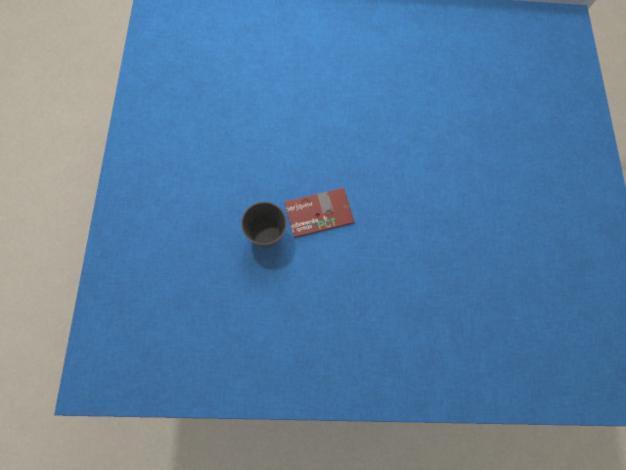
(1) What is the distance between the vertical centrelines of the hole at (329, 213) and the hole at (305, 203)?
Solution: approximately 6 cm
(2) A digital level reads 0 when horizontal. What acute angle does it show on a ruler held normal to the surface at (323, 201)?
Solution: approximately 90°
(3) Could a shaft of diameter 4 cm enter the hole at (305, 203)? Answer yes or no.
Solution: no
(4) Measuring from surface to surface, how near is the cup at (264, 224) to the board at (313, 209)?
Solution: approximately 2 cm
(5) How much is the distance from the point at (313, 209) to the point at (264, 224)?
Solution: approximately 11 cm
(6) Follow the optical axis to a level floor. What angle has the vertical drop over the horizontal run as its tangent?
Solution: approximately 73°
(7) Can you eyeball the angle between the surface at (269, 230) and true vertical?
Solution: approximately 90°
